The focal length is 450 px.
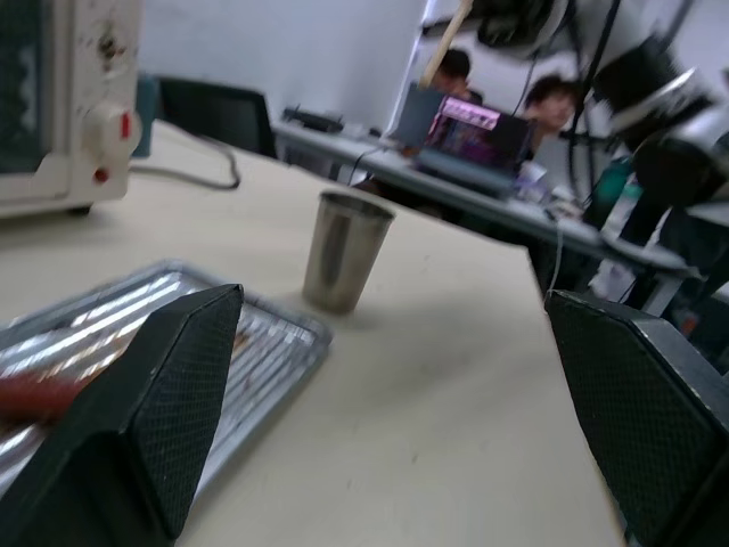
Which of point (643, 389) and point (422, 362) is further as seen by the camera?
point (422, 362)

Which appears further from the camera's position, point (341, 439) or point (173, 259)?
point (173, 259)

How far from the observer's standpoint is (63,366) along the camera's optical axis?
0.214 metres

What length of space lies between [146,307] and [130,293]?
1.9cm

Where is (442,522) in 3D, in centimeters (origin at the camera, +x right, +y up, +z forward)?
(3.6, -11.2, 20.3)

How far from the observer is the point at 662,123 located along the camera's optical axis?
1.212 ft

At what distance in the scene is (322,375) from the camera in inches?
10.95

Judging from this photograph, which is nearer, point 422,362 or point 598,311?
point 598,311

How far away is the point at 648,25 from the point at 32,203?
483mm

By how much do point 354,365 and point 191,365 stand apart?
231 millimetres

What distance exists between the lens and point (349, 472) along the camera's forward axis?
214mm

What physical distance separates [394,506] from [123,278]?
223 mm

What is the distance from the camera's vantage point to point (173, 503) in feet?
0.218

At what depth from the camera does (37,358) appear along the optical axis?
0.701ft

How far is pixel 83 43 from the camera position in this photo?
296 mm

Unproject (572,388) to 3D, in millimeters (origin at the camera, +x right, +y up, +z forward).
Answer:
(43, -23, 91)

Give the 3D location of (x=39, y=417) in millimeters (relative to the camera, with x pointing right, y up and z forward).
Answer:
(-137, -60, 187)

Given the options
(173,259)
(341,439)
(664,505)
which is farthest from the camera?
(173,259)

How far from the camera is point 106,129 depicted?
1.078 ft

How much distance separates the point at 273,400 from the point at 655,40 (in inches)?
15.64

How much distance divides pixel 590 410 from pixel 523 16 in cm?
34.8

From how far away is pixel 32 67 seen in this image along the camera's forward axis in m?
0.275

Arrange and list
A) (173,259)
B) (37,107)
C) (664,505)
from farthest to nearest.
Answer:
(173,259)
(37,107)
(664,505)
